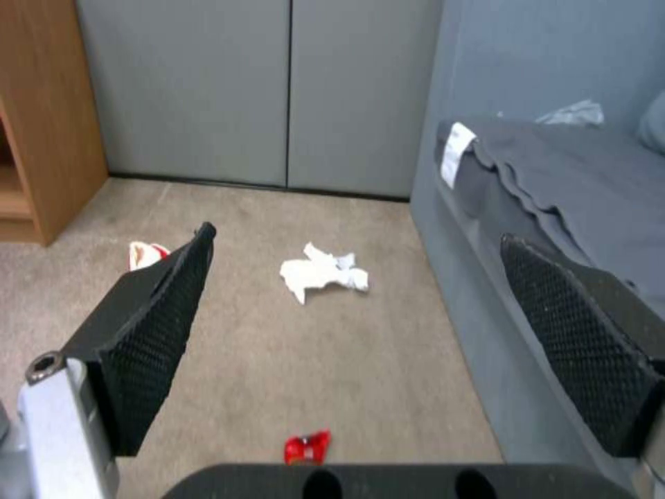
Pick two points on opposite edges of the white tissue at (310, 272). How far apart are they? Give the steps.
Actual size ≈ 18.1 cm
Endpoints: (283, 278), (354, 263)
Size in pixels = √((354 − 283)² + (278 − 263)²) = 73 px
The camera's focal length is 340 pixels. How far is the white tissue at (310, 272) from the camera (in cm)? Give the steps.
Distance = focal length × actual size / size in pixels = 340 × 18.1 / 73 = 84.3 cm
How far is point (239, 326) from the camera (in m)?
0.675
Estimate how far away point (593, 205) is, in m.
0.444
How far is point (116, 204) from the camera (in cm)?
94.8
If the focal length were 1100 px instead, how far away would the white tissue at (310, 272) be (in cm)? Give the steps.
Distance = focal length × actual size / size in pixels = 1100 × 18.1 / 73 = 272.7 cm
